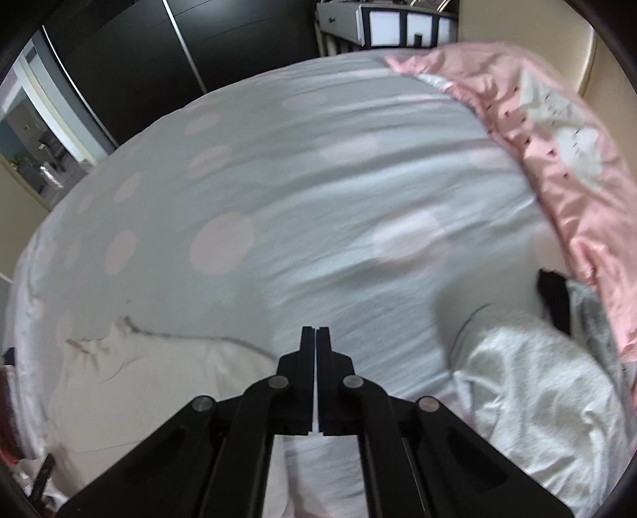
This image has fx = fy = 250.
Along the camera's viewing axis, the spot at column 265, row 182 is 25.7 cm out.
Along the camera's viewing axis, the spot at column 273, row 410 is 6.4 cm out.
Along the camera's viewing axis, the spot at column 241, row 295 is 20.8 cm out.
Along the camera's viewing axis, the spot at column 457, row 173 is 22.6 cm out.
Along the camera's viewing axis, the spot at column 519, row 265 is 17.7 cm out.
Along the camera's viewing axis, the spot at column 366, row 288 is 19.4 cm out.
